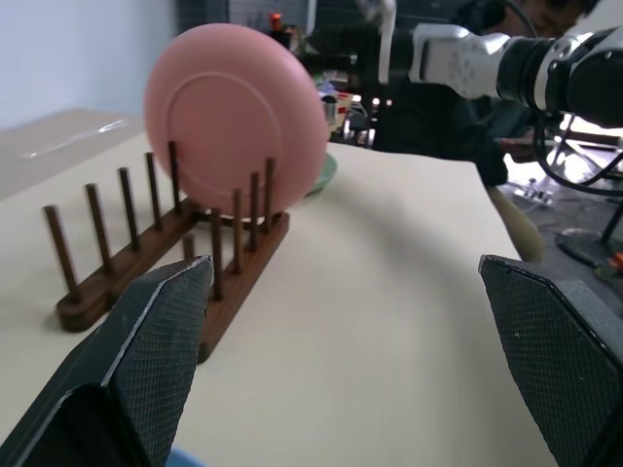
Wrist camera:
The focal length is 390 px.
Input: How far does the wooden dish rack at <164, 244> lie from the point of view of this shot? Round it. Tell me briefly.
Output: The z-distance from the camera to the wooden dish rack at <164, 244> is 37 cm.
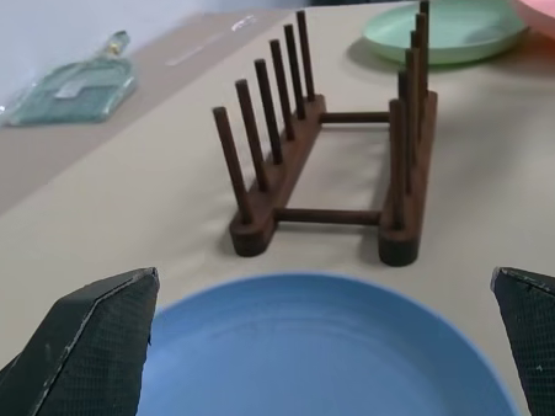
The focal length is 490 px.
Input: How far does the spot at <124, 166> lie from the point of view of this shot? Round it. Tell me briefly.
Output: The z-distance from the camera to the spot at <124, 166> is 45 cm.
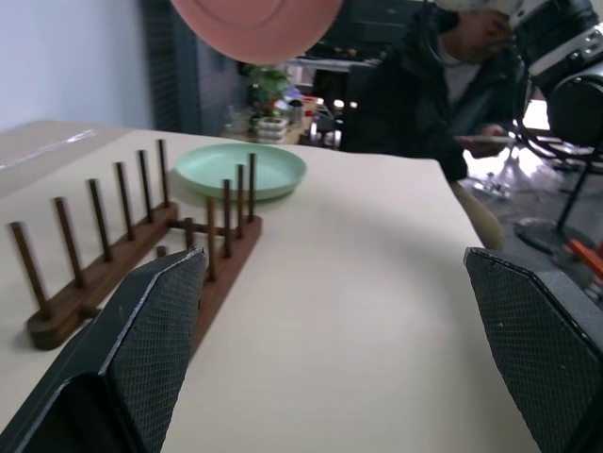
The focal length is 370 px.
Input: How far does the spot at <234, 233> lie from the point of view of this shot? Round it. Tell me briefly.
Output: The z-distance from the camera to the spot at <234, 233> is 39 cm.
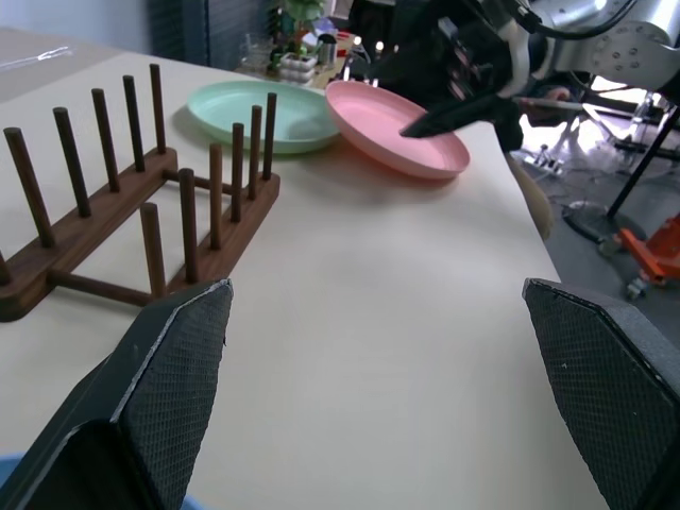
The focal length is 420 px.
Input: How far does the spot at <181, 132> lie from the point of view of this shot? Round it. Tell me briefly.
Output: The z-distance from the camera to the spot at <181, 132> is 46 cm.
